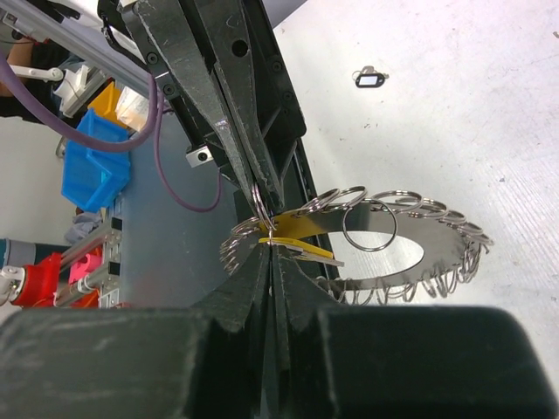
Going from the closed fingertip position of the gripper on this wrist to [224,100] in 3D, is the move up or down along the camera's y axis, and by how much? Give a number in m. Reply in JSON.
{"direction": "up", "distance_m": 0.070}

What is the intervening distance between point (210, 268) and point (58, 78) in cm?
115.8

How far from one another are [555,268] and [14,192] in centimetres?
259.3

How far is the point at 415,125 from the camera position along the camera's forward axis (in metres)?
0.466

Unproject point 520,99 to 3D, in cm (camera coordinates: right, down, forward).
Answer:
(28.2, -12.7, 39.6)

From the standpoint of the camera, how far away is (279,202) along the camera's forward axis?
0.150 m

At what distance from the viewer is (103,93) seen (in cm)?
102.9

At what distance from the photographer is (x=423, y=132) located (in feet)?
1.498

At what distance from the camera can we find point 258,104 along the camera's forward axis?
200mm

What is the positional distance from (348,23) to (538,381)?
0.682 metres

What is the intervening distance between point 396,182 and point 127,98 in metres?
0.744

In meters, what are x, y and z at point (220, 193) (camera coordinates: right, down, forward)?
(-0.110, -0.029, 0.665)

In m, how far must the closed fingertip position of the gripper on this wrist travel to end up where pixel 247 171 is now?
0.036

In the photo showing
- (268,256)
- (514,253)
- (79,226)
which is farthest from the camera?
(79,226)

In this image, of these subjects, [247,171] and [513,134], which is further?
[513,134]

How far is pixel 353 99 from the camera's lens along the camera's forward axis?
0.546 metres

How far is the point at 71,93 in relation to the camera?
1319 millimetres

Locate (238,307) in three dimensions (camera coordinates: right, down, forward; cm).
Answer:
(-0.9, 2.3, 7.8)

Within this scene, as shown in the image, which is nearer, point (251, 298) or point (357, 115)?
point (251, 298)

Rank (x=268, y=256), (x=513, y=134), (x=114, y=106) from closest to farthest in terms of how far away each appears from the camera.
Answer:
(x=268, y=256) < (x=513, y=134) < (x=114, y=106)

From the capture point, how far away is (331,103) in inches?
22.48

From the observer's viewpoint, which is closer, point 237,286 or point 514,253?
point 237,286

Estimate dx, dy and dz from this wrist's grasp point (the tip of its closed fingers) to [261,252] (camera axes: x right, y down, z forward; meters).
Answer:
(-0.003, -0.002, -0.020)

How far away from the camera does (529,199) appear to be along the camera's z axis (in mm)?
359

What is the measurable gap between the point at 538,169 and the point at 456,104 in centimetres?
13.0

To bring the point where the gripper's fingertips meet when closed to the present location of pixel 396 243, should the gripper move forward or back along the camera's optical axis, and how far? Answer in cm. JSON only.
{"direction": "forward", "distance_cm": 28.2}

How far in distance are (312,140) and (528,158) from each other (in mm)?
302
